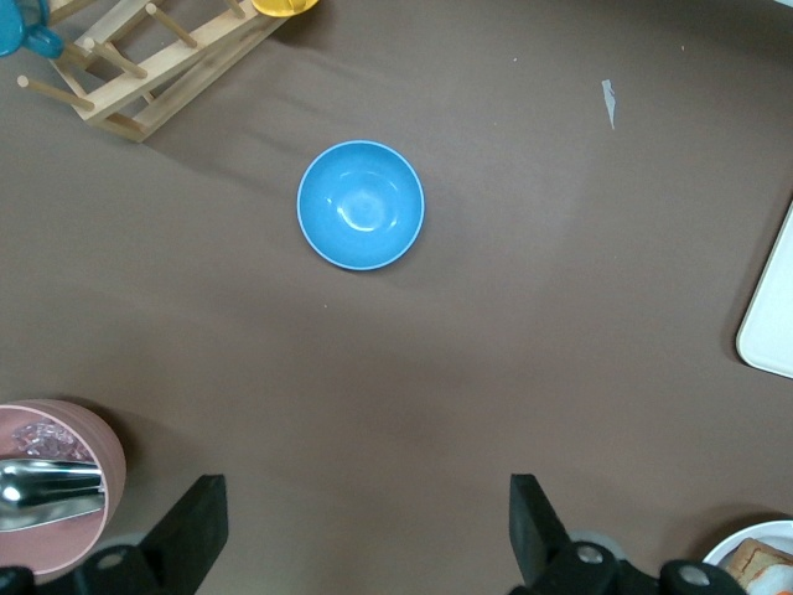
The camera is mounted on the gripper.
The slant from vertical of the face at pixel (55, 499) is 70 degrees.
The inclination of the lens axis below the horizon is 82 degrees.
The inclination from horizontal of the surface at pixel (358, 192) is 14 degrees.
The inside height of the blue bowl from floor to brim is 0.036 m.
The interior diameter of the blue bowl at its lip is 0.124 m.
